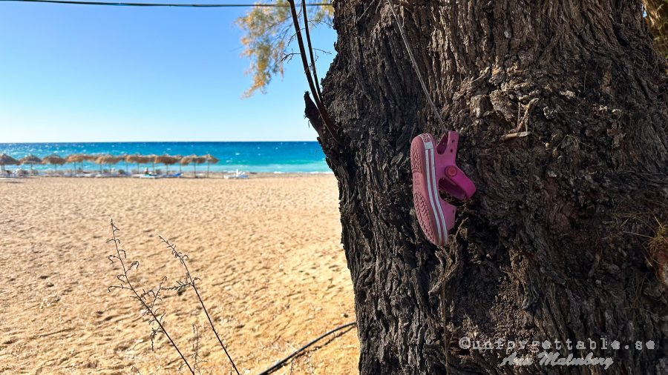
Input: Would you say the pink child's shoe sits under 30 cm away from the camera? Answer yes or no.
Output: no
Input: From the camera, how far is the spot at (549,178)?
Output: 66.2 cm
Input: How long would a straight line from the spot at (666,85) to the pink child's shoe at (434,178) be?
Output: 42.5 cm
Input: Could you estimate how far the spot at (437,263) is from the camera?
Output: 75.5 cm
Input: Work out how far the spot at (666,85) is from the camera's viewpoint.
Output: 72.0 cm
